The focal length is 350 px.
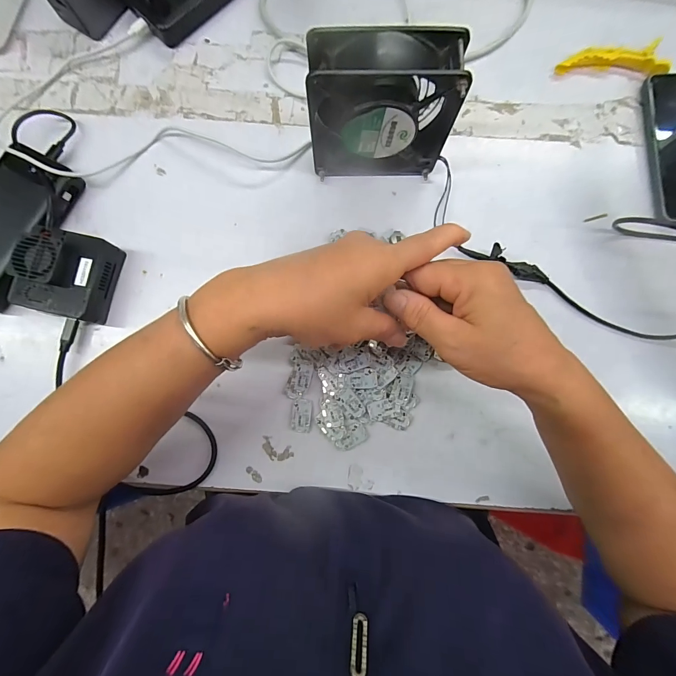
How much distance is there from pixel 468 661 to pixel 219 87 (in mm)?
513

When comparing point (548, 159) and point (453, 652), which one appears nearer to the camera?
point (453, 652)

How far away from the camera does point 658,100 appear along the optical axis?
1.185 feet

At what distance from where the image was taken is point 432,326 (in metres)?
0.221

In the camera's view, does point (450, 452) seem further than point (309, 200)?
No

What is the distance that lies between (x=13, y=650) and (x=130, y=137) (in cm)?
41.4

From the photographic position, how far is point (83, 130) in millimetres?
366

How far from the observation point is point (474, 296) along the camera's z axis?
0.680ft

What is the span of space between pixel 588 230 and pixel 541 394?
0.240m

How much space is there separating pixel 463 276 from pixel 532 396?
3.30 inches

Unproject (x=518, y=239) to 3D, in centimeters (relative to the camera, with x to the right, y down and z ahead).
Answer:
(18.0, -9.8, 34.6)

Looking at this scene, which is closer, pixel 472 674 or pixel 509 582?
pixel 472 674

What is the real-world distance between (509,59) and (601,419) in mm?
392

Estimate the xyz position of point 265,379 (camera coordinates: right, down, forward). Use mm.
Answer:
(-70, 40, 336)

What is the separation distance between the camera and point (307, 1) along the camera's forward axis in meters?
0.391

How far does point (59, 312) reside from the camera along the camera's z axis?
12.27 inches

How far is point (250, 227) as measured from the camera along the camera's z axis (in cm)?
35.3

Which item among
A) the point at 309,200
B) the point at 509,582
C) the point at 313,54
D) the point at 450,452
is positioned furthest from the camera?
the point at 309,200

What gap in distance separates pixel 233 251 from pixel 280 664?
1.041 feet

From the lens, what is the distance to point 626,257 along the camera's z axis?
33.5 cm

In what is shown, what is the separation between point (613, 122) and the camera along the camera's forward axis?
365 mm

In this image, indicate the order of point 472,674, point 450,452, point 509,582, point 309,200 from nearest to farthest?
point 472,674 < point 509,582 < point 450,452 < point 309,200

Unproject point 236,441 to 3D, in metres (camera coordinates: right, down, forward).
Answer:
(-0.096, 0.098, 0.330)
